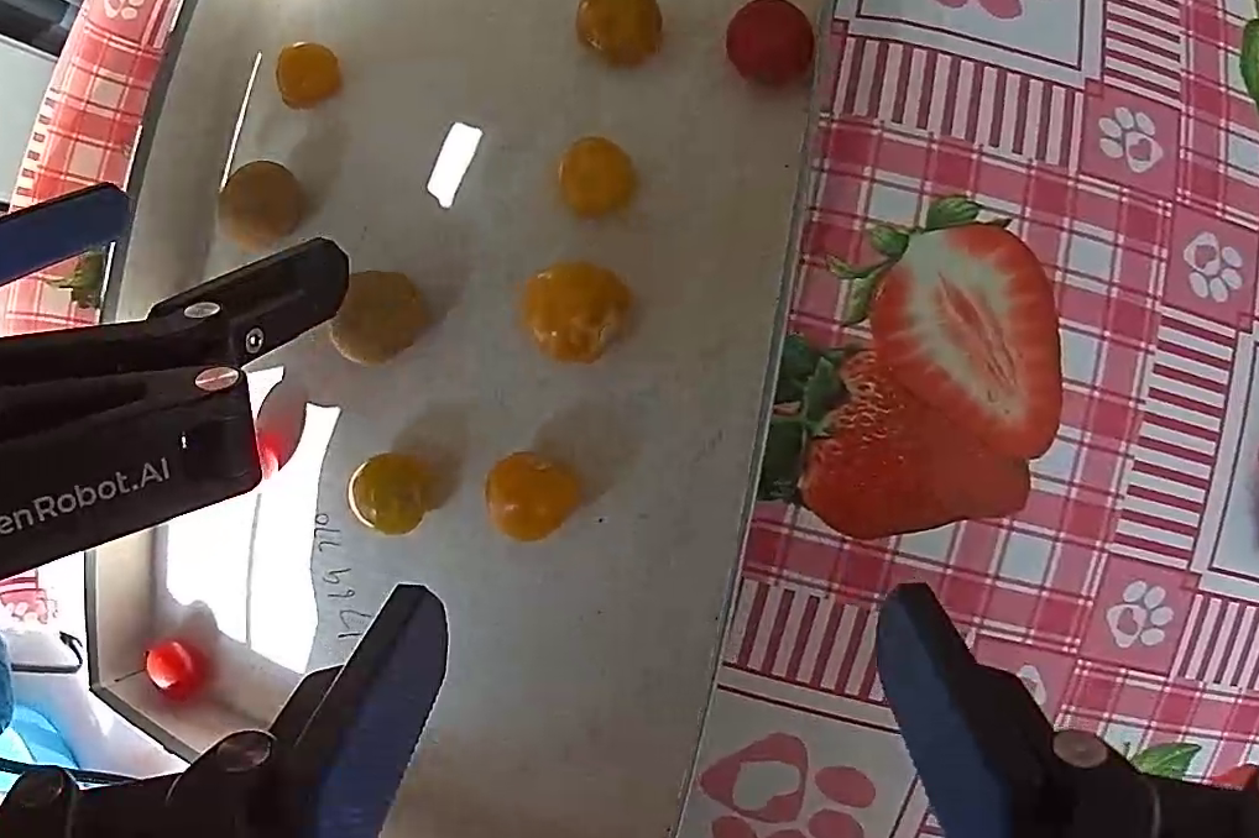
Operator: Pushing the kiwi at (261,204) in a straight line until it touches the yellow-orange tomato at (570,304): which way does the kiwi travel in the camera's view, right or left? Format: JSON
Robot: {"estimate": "right"}
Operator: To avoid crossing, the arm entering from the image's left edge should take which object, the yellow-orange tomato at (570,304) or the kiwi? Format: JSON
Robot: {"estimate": "the kiwi"}
